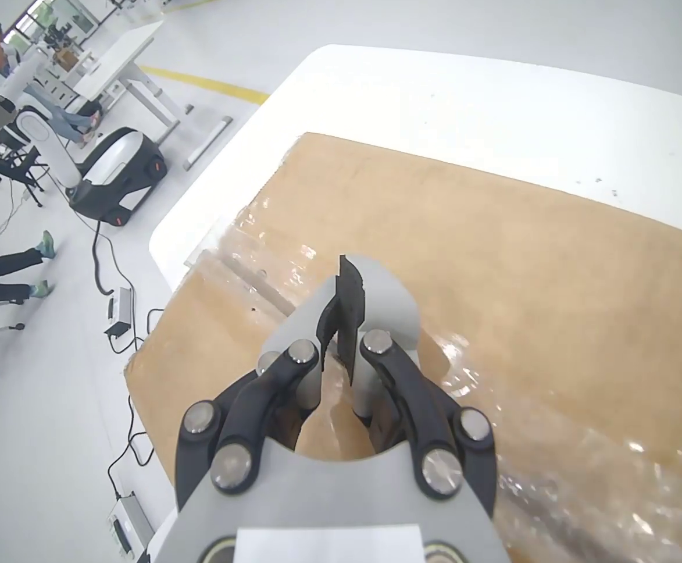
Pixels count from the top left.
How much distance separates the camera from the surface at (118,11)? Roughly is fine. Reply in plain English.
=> It's 3.8 metres away.
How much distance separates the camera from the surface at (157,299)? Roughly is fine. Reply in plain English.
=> It's 1.4 metres away.
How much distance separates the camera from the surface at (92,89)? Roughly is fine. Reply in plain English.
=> It's 1.4 metres away.
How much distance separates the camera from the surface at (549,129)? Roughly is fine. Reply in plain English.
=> It's 0.3 metres away.
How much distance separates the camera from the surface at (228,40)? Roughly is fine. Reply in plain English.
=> It's 2.4 metres away.
